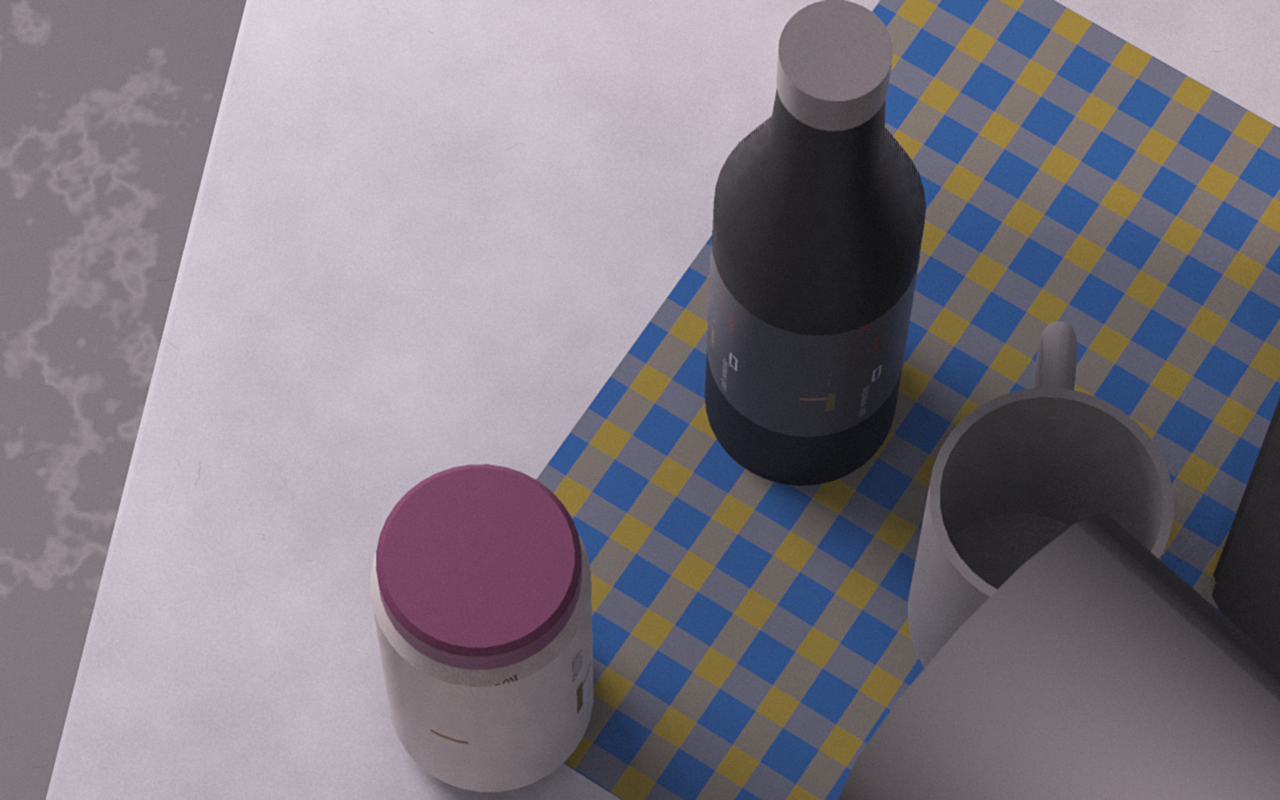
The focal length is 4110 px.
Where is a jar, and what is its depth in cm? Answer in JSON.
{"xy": [484, 627], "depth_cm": 112.6}
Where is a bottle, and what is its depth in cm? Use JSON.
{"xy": [814, 260], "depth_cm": 113.6}
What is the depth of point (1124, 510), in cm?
122.3
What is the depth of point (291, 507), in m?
1.271
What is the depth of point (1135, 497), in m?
1.207
